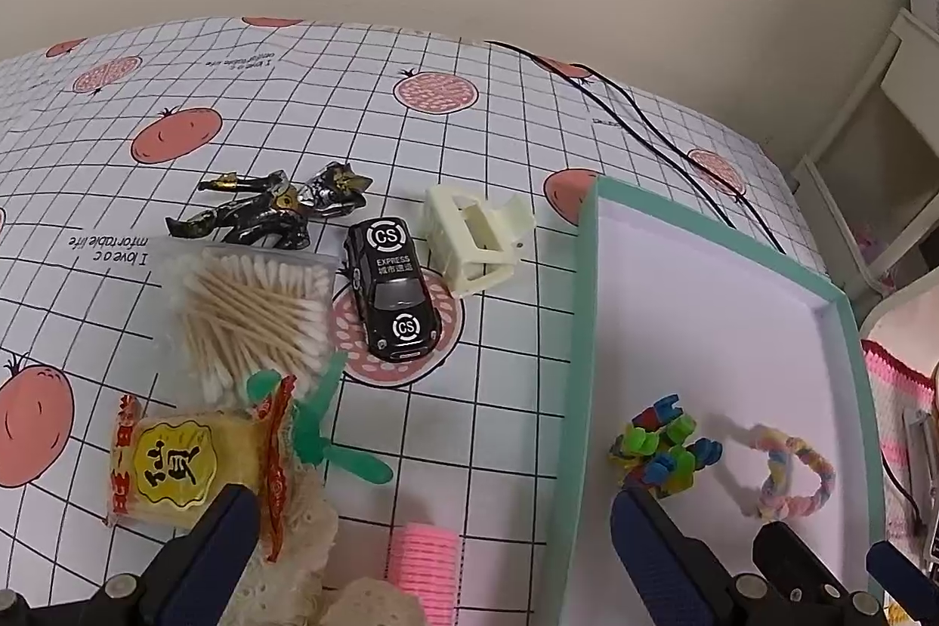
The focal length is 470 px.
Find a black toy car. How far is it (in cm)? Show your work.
Position in the image: (403, 325)
Edge pixels: (355, 299), (424, 280)
Size in the image = sqrt((424 - 355)^2 + (299 - 280)^2) = 72 px
Real size ≈ 3.1 cm
Depth = focal length * real size / size in the image = 470 * 3.1 / 72 = 20.2 cm
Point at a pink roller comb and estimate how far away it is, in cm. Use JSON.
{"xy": [424, 557], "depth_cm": 14.5}
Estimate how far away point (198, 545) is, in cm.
7.9
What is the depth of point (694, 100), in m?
0.412
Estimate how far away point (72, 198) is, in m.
0.222
